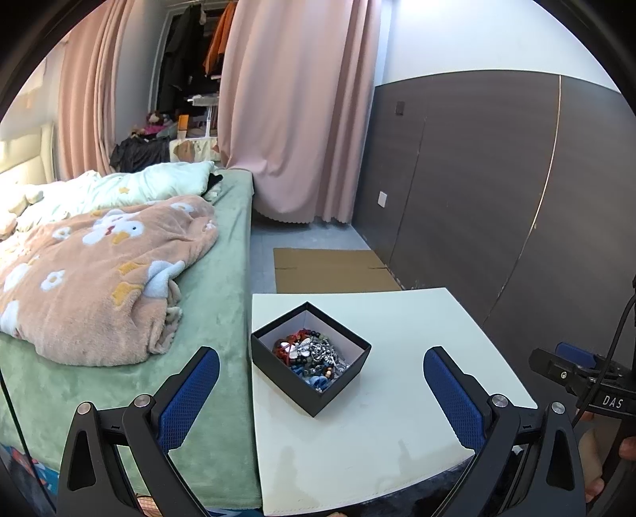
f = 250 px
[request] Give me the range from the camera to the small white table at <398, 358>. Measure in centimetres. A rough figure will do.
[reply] about 36 centimetres
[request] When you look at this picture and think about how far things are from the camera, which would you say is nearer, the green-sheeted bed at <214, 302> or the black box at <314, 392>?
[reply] the black box
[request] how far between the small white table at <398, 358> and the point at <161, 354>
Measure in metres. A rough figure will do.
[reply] about 0.37 metres
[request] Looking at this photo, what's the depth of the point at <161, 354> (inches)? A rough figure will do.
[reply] about 12 inches
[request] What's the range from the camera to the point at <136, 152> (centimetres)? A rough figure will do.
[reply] about 127 centimetres
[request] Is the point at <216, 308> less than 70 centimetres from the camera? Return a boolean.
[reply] true
